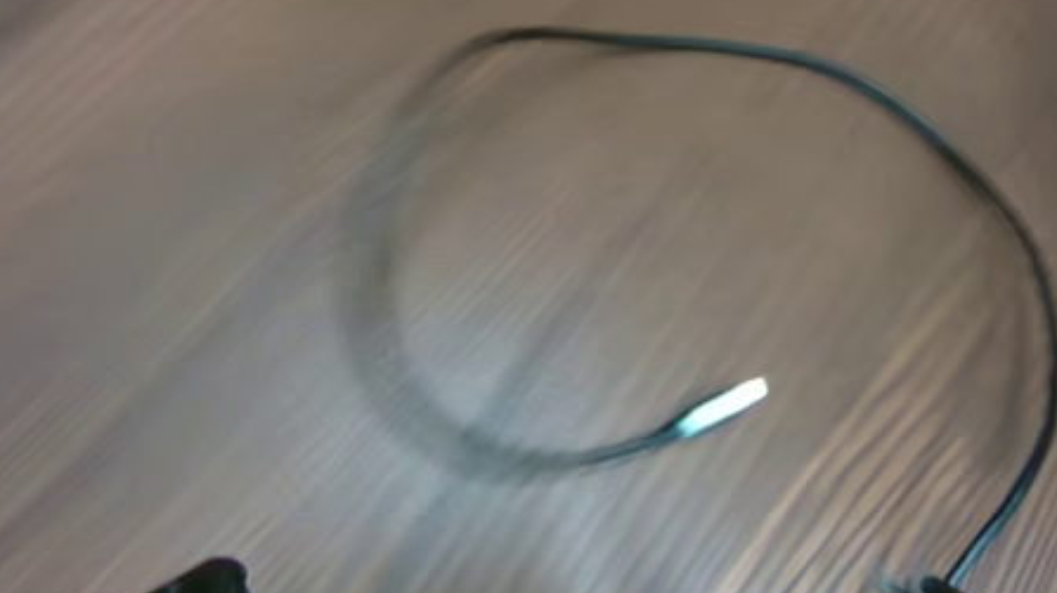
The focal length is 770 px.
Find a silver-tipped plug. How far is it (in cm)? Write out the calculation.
Pixel: (729, 402)
Edges: (675, 433), (766, 383)
Apparent size = √((766 - 675)² + (433 - 383)²) = 104 px
Actual size ≈ 4.4 cm
Distance from the camera = focal length · actual size / apparent size = 770 · 4.4 / 104 = 32.6 cm
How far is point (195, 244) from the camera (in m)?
0.309
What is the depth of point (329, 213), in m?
0.319
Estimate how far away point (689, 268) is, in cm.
33.1
